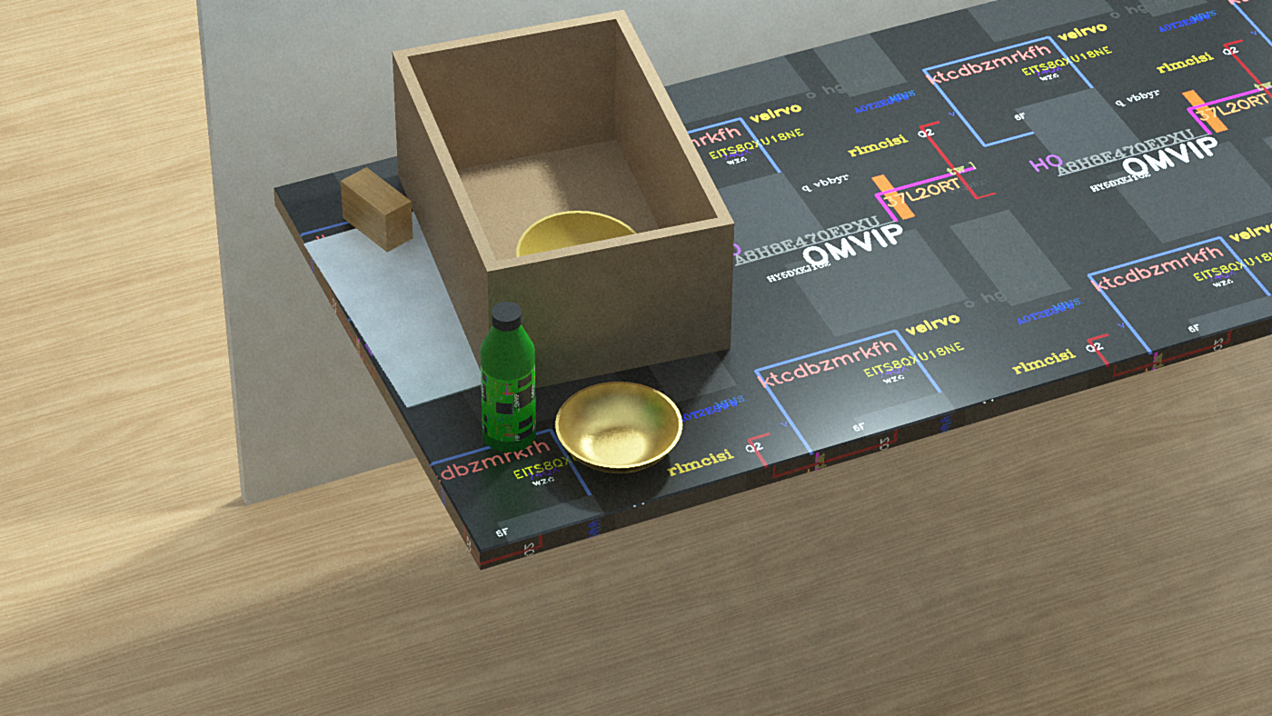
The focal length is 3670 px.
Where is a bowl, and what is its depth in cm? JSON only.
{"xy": [619, 426], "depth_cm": 373.9}
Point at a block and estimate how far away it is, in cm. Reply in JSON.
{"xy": [376, 209], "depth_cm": 392.0}
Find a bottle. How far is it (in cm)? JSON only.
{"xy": [508, 382], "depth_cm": 365.2}
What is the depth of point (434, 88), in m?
3.967
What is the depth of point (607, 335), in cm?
377.1
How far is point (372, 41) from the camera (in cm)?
421.3
